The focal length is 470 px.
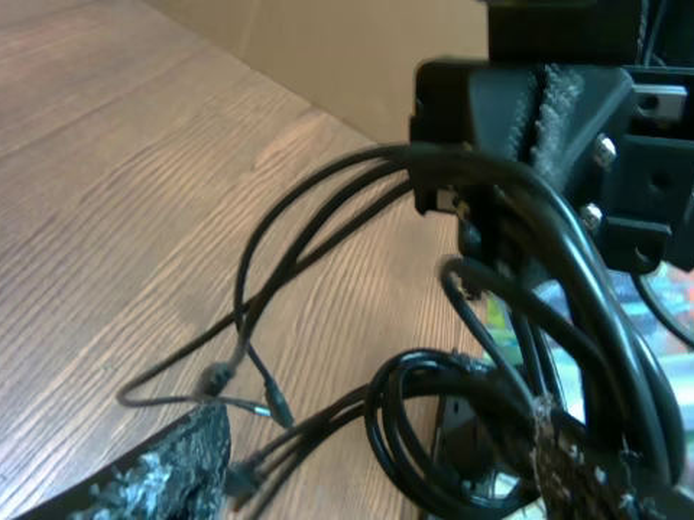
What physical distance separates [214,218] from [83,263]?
0.16 metres

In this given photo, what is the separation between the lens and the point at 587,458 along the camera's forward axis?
71 millimetres

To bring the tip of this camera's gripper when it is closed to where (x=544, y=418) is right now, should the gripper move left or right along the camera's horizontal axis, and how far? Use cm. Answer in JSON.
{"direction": "right", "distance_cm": 3.1}

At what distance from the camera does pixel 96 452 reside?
407mm

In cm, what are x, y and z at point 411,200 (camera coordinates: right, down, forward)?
(11.7, -10.8, 84.2)

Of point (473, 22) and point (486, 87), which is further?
point (473, 22)

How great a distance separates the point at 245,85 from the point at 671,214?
0.81 meters

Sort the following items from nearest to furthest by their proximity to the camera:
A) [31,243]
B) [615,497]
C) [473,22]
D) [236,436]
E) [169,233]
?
[615,497], [236,436], [31,243], [169,233], [473,22]

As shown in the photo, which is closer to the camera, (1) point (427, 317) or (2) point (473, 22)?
(1) point (427, 317)

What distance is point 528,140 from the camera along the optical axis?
0.408 feet

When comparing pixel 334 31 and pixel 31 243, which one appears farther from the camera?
pixel 334 31

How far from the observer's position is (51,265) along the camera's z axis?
495 mm

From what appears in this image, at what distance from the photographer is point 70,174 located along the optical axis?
57.6cm

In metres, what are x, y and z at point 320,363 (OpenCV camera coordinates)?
(-0.030, 0.120, 0.550)

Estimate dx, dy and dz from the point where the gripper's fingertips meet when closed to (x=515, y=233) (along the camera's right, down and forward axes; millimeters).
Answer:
(31, -40, 10)

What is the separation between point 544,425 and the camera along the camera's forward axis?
0.292 feet

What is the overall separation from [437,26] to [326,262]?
434mm

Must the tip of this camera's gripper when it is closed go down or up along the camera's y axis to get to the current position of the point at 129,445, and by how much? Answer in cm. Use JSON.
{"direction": "down", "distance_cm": 12.6}

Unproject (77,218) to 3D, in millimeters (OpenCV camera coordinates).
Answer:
(-294, -45, 541)

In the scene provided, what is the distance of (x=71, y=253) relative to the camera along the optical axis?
0.51 meters

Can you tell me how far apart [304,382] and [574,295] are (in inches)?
18.37

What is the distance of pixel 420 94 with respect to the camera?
16.7 centimetres

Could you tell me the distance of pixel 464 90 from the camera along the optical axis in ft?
0.50

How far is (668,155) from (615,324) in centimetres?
9.8

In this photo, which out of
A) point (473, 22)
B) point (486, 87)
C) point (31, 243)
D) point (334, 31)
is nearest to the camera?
point (486, 87)

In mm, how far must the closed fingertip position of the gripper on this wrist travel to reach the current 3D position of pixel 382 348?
514

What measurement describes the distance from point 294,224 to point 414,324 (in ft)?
0.72
